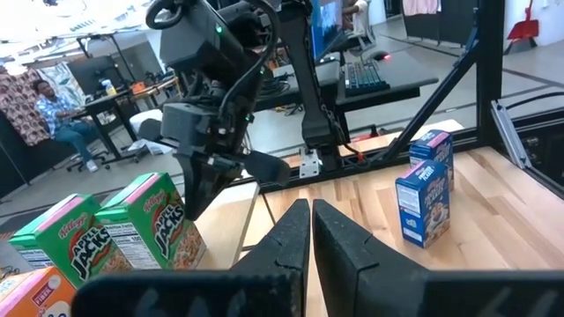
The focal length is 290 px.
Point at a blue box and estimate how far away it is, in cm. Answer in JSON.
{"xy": [421, 186], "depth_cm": 40.6}
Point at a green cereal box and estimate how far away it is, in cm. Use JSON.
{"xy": [157, 238], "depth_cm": 30.2}
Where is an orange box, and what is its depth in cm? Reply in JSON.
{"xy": [38, 291], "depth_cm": 20.2}
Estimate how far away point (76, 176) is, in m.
4.259
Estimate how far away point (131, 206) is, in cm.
27.8
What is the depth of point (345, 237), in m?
0.073
